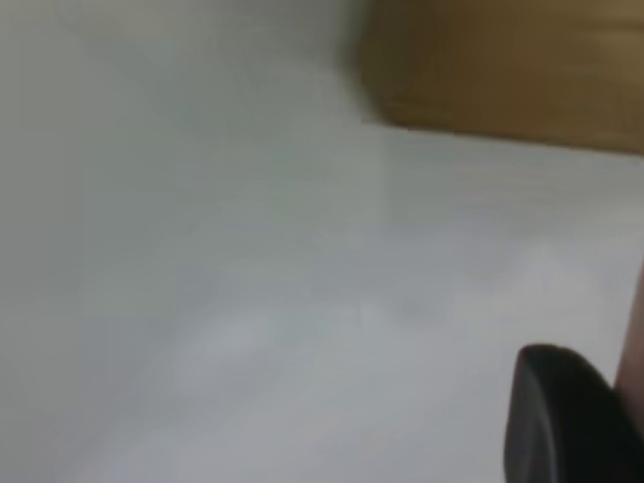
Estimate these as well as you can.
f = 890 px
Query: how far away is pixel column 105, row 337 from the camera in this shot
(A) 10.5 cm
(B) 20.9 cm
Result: (B) 20.9 cm
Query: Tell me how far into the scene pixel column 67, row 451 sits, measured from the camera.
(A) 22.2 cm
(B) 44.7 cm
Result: (A) 22.2 cm
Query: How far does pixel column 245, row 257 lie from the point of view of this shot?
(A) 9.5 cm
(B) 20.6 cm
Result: (B) 20.6 cm
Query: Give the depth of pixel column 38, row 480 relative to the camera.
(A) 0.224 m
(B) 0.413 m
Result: (A) 0.224 m
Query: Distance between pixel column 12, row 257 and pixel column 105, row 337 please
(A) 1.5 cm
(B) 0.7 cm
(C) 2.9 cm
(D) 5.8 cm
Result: (C) 2.9 cm
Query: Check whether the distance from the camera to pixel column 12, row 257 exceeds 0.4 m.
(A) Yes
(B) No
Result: (B) No
